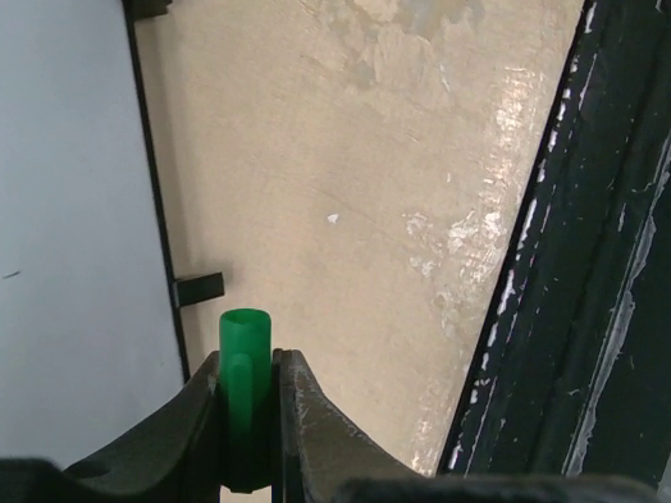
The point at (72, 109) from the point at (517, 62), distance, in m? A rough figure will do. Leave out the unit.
0.23

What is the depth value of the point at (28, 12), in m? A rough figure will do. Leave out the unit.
0.23

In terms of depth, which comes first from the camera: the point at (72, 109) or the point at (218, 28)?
point at (72, 109)

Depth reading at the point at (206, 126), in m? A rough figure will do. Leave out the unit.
0.30

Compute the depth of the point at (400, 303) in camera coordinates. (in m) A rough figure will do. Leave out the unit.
0.31

